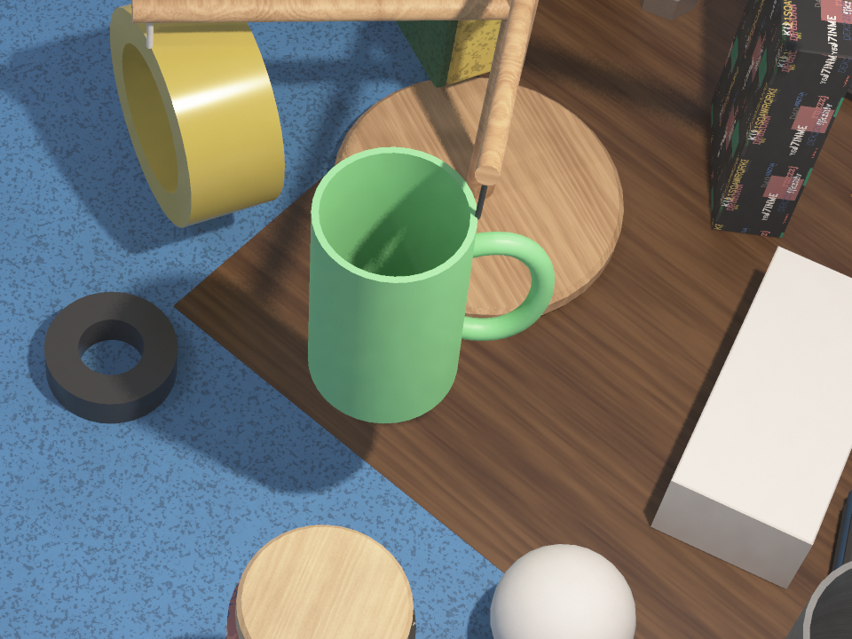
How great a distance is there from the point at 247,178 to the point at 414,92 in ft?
0.554

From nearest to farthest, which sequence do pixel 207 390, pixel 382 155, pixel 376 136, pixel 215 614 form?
pixel 382 155
pixel 215 614
pixel 207 390
pixel 376 136

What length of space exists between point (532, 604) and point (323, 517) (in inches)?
5.09

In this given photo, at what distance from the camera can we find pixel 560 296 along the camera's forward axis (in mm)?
1085

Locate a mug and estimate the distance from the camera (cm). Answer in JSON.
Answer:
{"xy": [402, 320], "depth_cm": 85.5}

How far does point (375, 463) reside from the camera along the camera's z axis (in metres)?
1.034

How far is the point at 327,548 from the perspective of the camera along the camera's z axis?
849 millimetres

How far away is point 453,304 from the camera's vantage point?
2.845 ft

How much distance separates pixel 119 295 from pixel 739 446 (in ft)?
1.029

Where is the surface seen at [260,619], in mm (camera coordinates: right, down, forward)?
(-65, 118, 829)

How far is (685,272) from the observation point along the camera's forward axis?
1117 mm

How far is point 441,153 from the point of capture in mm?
1124

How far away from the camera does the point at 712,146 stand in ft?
3.810

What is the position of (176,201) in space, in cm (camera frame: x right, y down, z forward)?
(-12.2, -5.8, 102.9)

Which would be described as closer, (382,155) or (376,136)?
(382,155)

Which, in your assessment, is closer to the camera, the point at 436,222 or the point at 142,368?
the point at 436,222

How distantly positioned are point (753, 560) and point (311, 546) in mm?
263

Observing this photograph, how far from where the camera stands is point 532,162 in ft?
3.698
